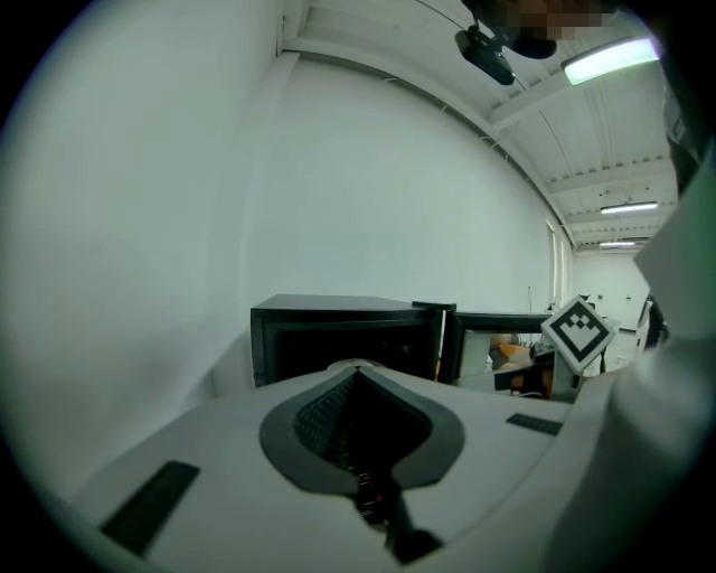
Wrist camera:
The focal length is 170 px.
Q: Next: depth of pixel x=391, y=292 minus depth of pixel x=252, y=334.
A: 618 mm.
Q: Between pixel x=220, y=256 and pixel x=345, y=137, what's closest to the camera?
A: Pixel x=220, y=256.
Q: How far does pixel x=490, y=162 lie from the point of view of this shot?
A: 1285 mm.
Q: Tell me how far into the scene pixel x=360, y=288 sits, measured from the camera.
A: 794 mm.
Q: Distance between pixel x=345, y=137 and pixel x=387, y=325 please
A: 1031 mm.
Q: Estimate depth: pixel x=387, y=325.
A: 313 mm.
